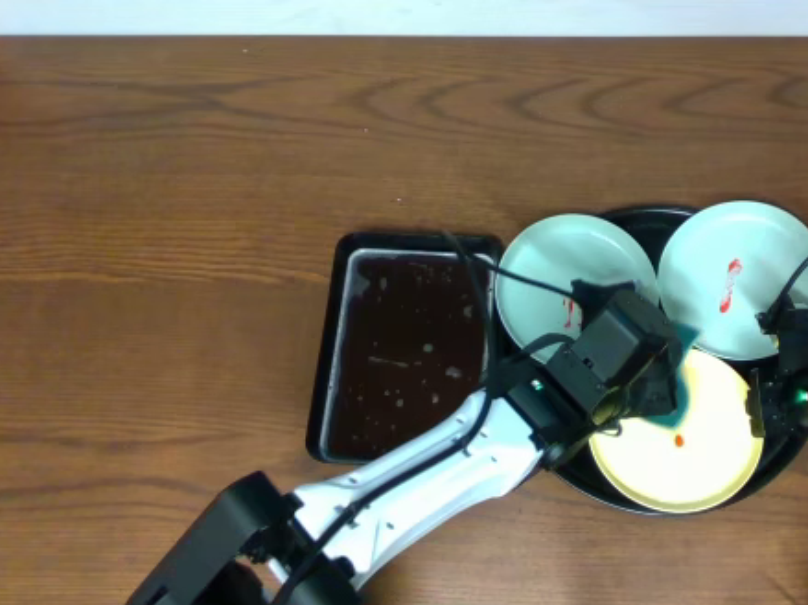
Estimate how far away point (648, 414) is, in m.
0.74
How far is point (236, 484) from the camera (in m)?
0.44
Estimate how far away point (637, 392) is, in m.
0.71
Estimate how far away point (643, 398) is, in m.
0.72
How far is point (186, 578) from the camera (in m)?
0.44
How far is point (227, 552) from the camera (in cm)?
43.3
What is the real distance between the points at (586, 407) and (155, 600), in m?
0.32
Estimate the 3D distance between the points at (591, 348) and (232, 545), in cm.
29.1
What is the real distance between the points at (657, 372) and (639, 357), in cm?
10.6
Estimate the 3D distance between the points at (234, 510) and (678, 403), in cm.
40.2
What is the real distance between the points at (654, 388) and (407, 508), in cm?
31.1
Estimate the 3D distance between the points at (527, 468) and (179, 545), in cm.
21.9
